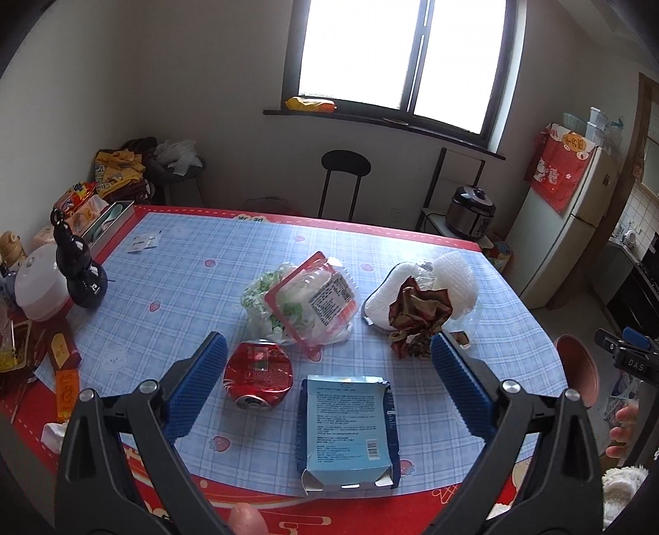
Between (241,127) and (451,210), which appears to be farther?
(451,210)

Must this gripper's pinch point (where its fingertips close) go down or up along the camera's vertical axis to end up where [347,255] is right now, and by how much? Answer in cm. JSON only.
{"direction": "up", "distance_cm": 5.6}

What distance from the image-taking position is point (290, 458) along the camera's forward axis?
264 millimetres

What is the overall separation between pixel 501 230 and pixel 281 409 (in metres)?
2.16

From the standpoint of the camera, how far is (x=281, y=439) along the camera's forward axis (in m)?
0.28

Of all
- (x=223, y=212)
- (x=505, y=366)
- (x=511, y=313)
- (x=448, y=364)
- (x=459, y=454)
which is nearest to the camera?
(x=448, y=364)

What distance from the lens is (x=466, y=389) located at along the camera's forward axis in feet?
0.25

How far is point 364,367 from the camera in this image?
0.39 meters

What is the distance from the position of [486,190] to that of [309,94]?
1366 millimetres

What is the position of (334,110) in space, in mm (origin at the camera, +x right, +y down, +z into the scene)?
(24, -855, 1227)

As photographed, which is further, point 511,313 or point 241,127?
point 241,127

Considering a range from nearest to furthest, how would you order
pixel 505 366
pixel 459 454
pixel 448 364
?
pixel 448 364
pixel 459 454
pixel 505 366

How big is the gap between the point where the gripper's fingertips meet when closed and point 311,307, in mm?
230

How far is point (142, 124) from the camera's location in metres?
0.98

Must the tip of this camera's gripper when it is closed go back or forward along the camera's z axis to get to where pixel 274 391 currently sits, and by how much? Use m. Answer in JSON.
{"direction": "forward", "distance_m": 0.172}

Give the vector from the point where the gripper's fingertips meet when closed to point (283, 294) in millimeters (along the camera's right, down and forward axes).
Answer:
(-70, 11, 241)

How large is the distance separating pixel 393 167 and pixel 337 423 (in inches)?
55.77

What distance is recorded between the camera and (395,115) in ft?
4.26

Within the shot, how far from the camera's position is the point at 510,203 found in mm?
1616

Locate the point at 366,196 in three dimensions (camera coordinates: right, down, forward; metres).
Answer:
(0.222, -0.418, 1.525)

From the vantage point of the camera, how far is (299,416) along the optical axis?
0.950 ft

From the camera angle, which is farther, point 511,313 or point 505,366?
point 511,313

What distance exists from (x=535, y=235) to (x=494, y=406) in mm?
1944

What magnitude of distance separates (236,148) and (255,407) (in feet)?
4.23

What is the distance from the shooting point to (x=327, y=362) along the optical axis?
392 millimetres

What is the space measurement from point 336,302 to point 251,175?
1.19 meters

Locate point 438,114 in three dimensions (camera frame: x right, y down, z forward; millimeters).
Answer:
(700, -975, 1335)
